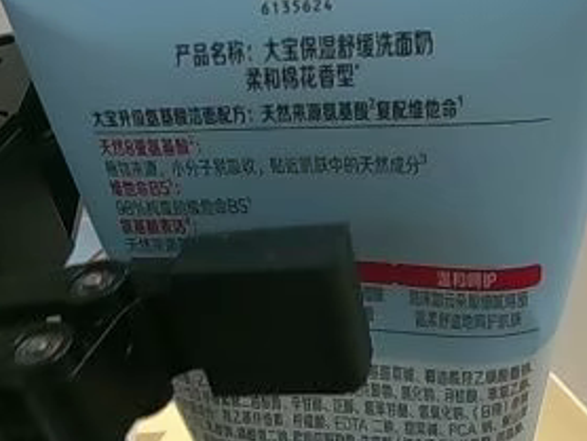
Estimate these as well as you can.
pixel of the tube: (341,152)
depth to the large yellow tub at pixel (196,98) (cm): not in this picture
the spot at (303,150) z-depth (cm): 9.3
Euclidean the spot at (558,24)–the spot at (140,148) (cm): 4.7
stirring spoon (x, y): not in the image
